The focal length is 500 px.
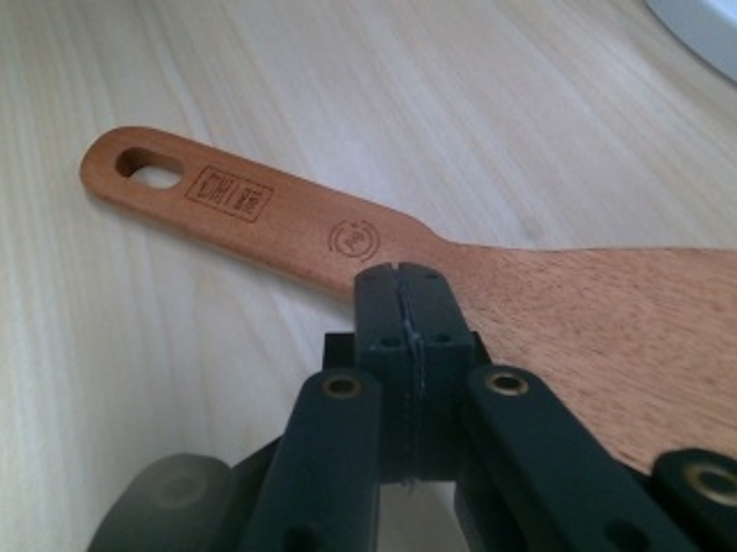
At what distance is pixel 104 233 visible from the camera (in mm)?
126

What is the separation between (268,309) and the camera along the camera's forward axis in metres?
0.117

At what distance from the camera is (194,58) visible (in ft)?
0.512

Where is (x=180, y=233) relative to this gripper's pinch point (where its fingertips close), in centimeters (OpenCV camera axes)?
(-5.2, -1.7, 1.2)

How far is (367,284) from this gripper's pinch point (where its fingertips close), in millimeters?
23

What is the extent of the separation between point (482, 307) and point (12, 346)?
0.348ft

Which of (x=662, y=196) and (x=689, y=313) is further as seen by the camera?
(x=662, y=196)

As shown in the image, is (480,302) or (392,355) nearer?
(392,355)

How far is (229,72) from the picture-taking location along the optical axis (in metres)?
0.153

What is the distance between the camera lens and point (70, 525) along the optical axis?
96mm

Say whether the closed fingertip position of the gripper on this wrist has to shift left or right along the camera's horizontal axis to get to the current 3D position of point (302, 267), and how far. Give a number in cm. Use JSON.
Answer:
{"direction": "left", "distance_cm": 1.9}

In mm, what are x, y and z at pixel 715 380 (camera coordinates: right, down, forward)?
(61, 18, 89)

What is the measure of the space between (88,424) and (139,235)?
0.155 feet

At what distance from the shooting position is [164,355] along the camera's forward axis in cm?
11.2

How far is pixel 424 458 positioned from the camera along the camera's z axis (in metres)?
0.076

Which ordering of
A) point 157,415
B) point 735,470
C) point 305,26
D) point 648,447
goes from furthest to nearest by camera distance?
point 305,26
point 157,415
point 648,447
point 735,470

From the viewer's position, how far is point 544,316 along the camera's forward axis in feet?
0.311

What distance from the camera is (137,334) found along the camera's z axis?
0.114 m

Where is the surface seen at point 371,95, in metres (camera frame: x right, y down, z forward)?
(0.001, -0.054, 0.148)

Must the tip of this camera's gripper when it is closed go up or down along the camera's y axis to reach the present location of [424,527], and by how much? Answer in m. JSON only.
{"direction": "down", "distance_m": 0.038}

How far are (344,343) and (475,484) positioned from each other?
0.030 m

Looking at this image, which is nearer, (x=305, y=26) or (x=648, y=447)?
(x=648, y=447)

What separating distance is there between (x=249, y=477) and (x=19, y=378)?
3.15 inches

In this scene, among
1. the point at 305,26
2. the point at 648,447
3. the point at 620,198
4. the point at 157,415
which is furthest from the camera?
the point at 305,26

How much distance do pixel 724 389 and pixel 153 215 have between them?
126 millimetres

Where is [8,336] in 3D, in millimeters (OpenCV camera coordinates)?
(-85, 14, 114)

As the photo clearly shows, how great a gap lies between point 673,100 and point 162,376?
0.157m
